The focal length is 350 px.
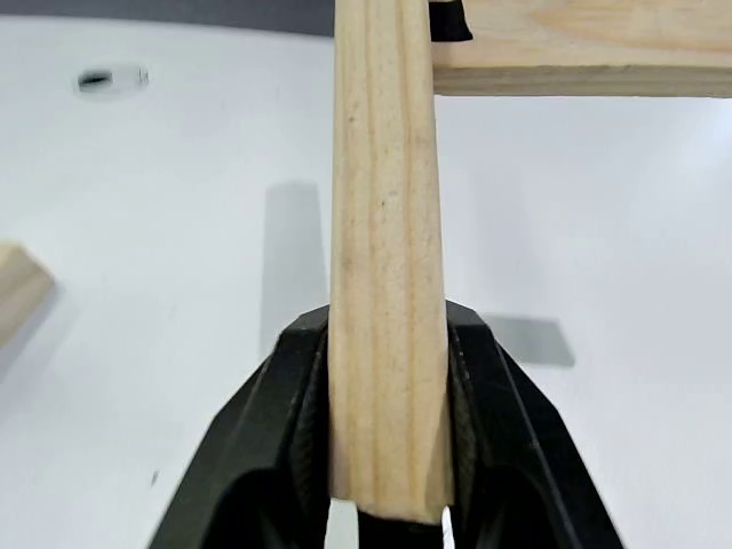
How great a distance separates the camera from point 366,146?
0.08 meters

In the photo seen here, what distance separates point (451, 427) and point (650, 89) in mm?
112

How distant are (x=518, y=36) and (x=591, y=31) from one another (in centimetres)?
2.2

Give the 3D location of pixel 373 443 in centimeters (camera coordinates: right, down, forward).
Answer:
(-0.1, 2.7, 6.3)

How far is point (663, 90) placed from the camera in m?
0.10

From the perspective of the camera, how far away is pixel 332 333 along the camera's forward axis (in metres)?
0.07

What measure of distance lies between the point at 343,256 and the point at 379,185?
0.057 feet

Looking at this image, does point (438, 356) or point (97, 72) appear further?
point (97, 72)

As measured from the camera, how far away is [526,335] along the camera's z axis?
0.19m

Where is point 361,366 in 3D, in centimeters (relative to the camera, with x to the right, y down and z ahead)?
(-0.3, 1.4, 6.5)

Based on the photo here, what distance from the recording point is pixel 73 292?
0.18m

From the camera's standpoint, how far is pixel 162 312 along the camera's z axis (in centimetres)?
18.2

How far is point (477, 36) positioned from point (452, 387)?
0.335 feet

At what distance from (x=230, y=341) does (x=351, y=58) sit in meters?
0.14

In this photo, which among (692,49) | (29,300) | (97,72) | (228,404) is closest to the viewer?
(228,404)

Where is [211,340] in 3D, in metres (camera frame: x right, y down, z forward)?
(-0.084, 0.024, 0.175)

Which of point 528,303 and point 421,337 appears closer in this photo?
point 421,337

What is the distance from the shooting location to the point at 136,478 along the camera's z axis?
135mm

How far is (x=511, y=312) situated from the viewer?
0.19 metres

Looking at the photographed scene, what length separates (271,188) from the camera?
247 mm

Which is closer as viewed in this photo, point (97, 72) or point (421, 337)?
point (421, 337)

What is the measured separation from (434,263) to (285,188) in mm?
205

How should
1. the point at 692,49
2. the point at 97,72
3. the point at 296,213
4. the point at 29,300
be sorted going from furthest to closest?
1. the point at 97,72
2. the point at 296,213
3. the point at 29,300
4. the point at 692,49
